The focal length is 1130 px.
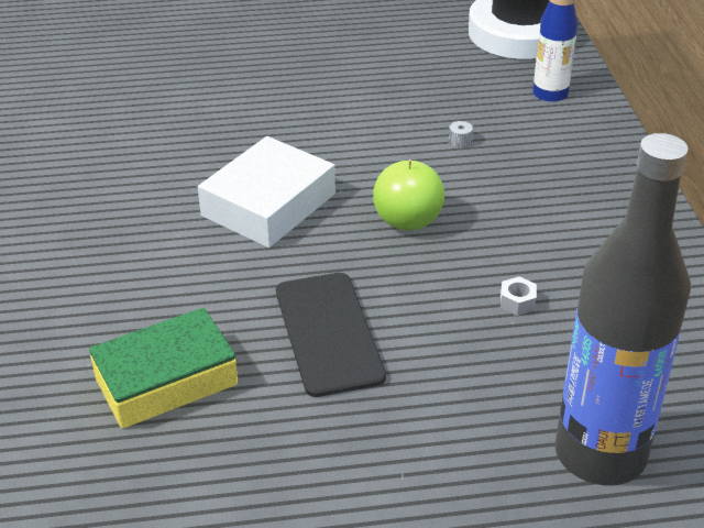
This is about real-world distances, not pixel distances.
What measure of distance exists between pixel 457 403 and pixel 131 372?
0.912 ft

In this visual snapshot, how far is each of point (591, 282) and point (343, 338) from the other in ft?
0.94

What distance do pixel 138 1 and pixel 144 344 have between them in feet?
2.34

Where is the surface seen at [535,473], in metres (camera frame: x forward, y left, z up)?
(0.917, -0.148, -0.169)

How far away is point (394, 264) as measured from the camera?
1.12 meters

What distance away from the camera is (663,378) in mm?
843

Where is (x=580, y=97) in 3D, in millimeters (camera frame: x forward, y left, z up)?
(1348, -271, 198)

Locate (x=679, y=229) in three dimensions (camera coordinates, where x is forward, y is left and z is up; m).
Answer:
(1.156, -0.333, 0.035)

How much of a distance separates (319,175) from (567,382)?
39.1cm

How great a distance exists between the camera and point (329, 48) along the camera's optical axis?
1.44 metres

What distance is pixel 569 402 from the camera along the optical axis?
2.896 ft

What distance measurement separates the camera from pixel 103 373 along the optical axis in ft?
3.12

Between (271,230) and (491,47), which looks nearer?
(271,230)

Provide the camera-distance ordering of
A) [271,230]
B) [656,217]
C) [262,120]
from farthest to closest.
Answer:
[262,120]
[271,230]
[656,217]

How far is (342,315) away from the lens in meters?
1.05

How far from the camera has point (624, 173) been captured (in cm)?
123.1

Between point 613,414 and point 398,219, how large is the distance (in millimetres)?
347

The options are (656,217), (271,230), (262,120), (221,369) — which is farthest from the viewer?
(262,120)

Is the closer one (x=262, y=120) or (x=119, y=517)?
(x=119, y=517)

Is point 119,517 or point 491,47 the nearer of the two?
point 119,517

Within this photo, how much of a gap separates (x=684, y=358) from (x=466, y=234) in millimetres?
253

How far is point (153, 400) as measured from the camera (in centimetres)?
95.2

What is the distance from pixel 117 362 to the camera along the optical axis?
0.96m
